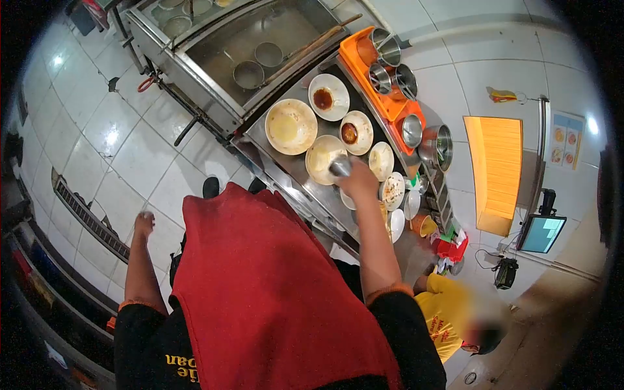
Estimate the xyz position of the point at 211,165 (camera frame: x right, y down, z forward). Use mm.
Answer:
(-655, -206, 1237)

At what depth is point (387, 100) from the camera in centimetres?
62.5

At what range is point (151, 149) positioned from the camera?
40.11 inches

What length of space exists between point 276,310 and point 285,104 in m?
0.500

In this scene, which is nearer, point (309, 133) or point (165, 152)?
point (309, 133)

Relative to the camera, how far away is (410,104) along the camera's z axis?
0.709m

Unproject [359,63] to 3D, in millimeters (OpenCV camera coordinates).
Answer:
(171, -443, 547)

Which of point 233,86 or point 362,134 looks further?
point 362,134

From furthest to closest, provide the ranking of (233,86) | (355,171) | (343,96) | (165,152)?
(165,152) > (343,96) > (233,86) > (355,171)

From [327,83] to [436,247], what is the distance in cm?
173.9

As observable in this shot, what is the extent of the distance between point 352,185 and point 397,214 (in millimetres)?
553

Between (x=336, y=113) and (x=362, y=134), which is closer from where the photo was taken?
(x=336, y=113)

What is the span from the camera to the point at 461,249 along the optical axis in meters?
1.291

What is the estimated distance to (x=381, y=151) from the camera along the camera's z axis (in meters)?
0.771

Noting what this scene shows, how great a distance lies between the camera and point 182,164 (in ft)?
3.732

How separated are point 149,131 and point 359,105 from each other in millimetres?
1305

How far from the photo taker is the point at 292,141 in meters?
0.571

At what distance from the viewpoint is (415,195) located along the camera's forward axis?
95.4 centimetres

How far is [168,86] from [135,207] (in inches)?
37.68

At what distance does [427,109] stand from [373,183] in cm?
59.4

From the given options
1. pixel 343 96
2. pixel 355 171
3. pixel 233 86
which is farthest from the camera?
pixel 343 96

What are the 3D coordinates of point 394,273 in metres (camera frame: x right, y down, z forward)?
(0.185, 0.165, 0.380)

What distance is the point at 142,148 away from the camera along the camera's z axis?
99.2 cm
